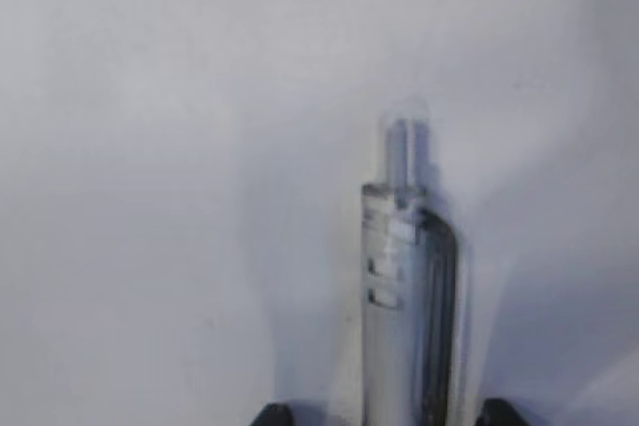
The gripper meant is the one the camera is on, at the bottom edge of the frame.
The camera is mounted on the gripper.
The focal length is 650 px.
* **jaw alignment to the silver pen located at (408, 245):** Right 5 mm, up 36 mm.
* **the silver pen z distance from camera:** 104 mm.
